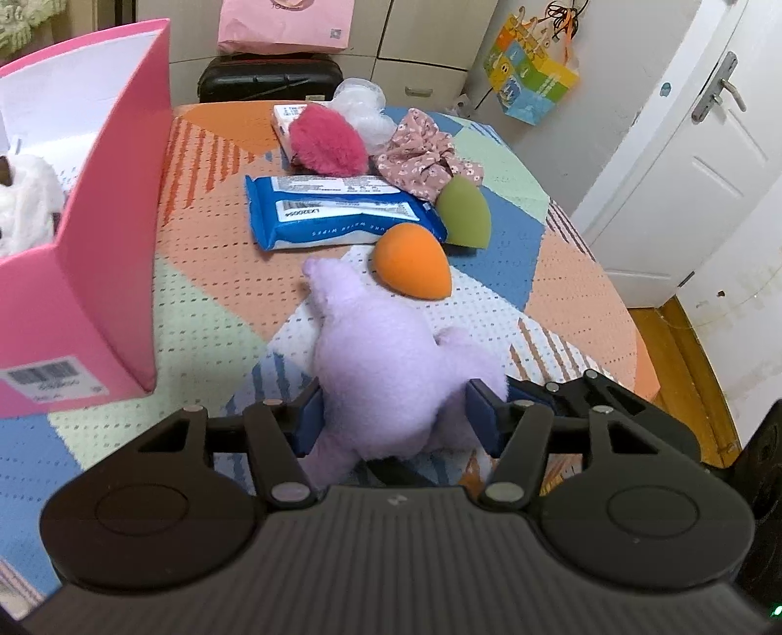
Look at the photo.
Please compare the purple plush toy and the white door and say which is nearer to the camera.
purple plush toy
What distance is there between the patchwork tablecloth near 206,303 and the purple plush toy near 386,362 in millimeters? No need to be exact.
117
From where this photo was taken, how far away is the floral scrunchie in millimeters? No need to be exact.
260
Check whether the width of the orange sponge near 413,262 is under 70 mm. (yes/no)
Yes.
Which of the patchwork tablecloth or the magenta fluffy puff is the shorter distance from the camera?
patchwork tablecloth
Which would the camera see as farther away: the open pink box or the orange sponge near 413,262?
orange sponge
